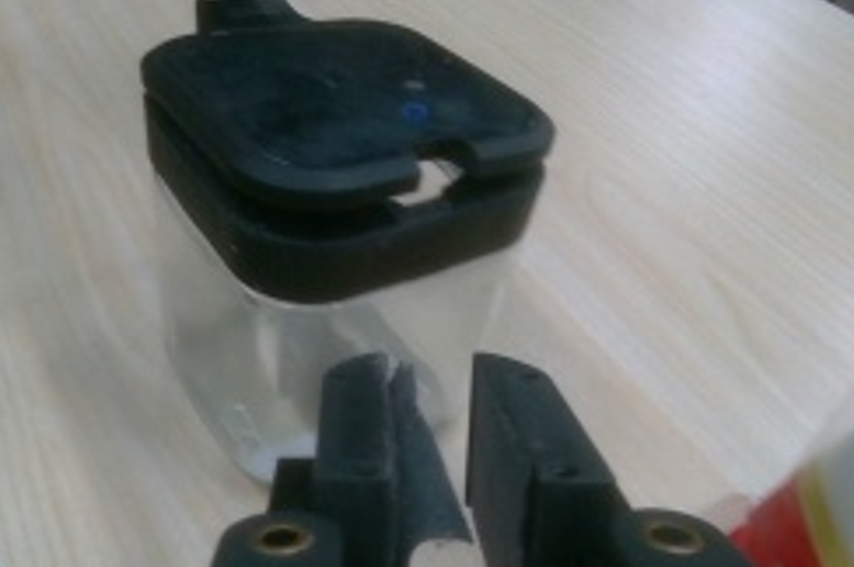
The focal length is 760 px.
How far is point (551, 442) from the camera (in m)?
0.078
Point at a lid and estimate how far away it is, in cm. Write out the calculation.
Pixel: (313, 103)
Edges: (143, 64), (532, 167)
Size in the image = sqrt((532 - 143)**2 + (167 - 64)**2) = 402 px
Physical size ~ 8.3 cm
Depth = focal length * physical size / size in the image = 760 * 8.3 / 402 = 15.7 cm
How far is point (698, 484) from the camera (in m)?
0.219
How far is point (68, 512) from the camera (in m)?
0.187
